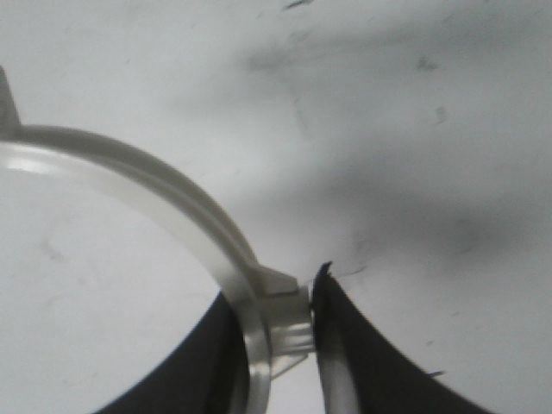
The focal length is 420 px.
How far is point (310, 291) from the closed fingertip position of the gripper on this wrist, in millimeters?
12

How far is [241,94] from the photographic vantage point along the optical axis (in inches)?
8.70

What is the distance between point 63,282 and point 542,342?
0.893 ft

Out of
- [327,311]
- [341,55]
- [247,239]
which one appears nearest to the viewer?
[327,311]

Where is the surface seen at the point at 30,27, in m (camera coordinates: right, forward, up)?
(-0.124, 0.220, 0.087)

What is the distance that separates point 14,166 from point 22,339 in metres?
0.21

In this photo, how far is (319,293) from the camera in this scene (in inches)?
4.09

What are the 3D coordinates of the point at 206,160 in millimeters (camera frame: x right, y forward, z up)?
(-36, 228, 19)

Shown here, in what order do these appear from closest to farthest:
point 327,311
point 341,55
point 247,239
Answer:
point 327,311
point 341,55
point 247,239

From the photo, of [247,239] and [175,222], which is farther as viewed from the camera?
[247,239]

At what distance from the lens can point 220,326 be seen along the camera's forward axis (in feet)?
0.29

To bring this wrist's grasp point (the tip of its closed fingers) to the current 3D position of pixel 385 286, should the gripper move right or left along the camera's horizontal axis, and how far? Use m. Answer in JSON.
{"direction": "right", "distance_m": 0.059}

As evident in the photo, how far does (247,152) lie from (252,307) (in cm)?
13.8

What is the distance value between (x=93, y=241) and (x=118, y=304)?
3.9 centimetres

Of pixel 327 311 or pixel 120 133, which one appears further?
pixel 120 133

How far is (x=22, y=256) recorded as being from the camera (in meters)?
0.24

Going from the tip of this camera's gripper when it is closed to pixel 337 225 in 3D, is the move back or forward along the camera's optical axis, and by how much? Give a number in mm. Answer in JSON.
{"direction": "forward", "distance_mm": 115}

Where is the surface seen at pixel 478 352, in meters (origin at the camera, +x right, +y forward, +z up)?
(0.115, 0.241, -0.087)

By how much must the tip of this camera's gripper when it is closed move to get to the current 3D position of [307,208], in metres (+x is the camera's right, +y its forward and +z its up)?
(0.016, 0.114, 0.026)

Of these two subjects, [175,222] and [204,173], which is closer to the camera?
[175,222]

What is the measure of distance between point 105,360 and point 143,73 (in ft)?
0.55

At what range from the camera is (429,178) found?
8.80 inches

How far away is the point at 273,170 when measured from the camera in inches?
8.96

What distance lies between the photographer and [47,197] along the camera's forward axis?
23.7cm

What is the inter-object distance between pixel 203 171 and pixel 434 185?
0.401 ft

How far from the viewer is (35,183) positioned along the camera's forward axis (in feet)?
0.77

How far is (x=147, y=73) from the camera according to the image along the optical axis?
22.1cm
